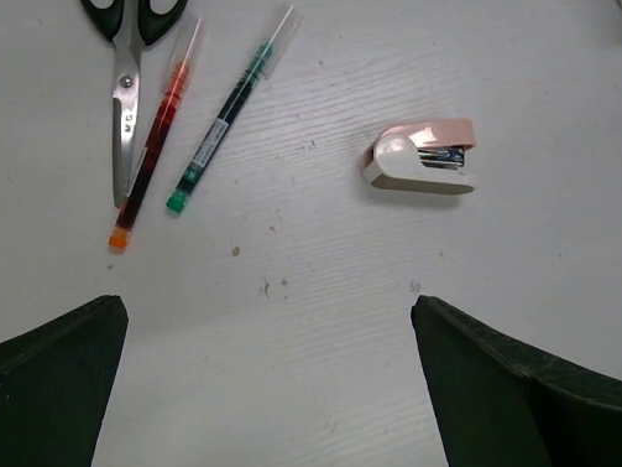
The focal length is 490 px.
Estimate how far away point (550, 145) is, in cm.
30.9
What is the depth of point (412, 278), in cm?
28.9
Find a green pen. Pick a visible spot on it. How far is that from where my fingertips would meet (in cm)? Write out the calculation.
Where the fingertips would meet: at (268, 306), depth: about 14.9 cm
Green pen: at (280, 35), depth: about 29.2 cm
Ahead = object depth - fingertip depth = 29.2 - 14.9 = 14.3 cm
Right of the fingertips: about 0.1 cm
Down from the fingertips: about -14.8 cm
Straight-line distance = sqrt(ahead^2 + right^2 + down^2) = sqrt(14.3^2 + 0.1^2 + (-14.8)^2) = 20.6 cm
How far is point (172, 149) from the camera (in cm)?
27.7
